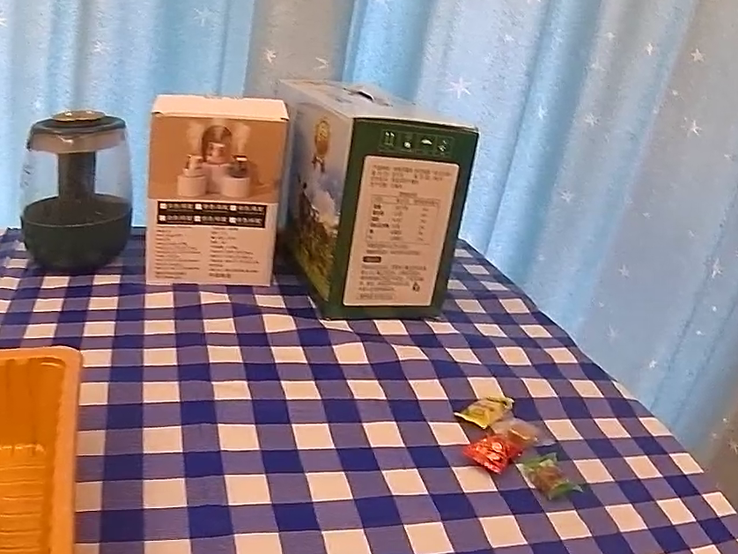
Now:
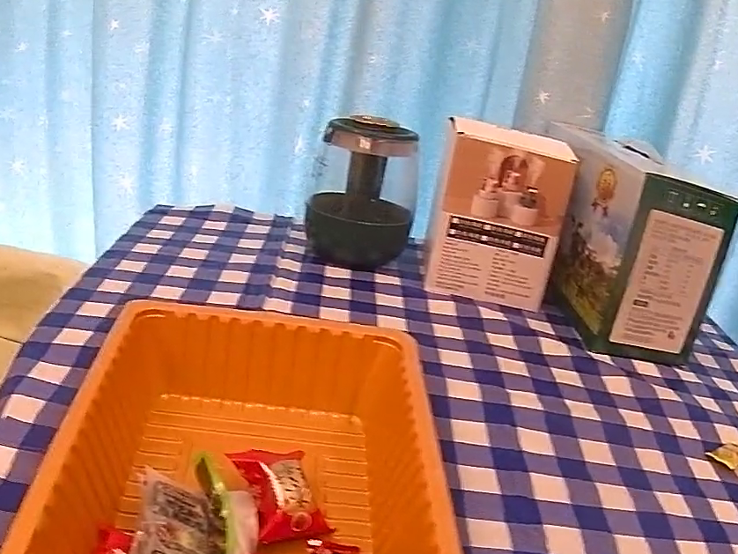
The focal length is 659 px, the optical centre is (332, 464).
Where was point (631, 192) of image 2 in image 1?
[342, 142]
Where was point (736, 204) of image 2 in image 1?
[472, 135]
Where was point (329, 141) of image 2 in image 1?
[31, 147]
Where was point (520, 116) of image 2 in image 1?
[250, 80]
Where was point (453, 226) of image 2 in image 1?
[162, 212]
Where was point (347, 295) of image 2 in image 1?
[59, 306]
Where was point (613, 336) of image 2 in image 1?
[347, 299]
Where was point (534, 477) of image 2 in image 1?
[230, 480]
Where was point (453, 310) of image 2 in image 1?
[171, 301]
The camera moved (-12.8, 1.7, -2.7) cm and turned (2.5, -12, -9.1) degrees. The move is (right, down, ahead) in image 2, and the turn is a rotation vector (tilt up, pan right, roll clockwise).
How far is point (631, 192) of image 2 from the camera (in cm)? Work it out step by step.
In image 1: (342, 142)
Lens distortion: too large to triangulate
Depth: about 55.7 cm
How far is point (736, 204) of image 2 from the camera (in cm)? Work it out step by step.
In image 1: (472, 135)
Lens distortion: too large to triangulate
Depth: about 54.1 cm
